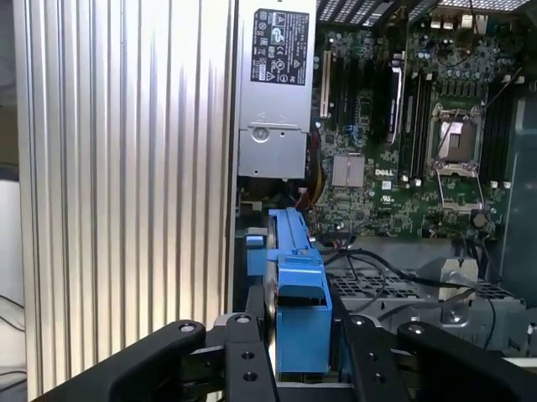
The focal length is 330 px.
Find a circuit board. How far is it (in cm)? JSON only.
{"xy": [399, 198], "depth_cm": 47.7}
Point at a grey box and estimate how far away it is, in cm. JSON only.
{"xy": [273, 104], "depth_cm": 30.4}
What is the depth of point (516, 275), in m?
0.471
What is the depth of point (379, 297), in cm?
41.1
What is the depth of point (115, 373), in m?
0.084
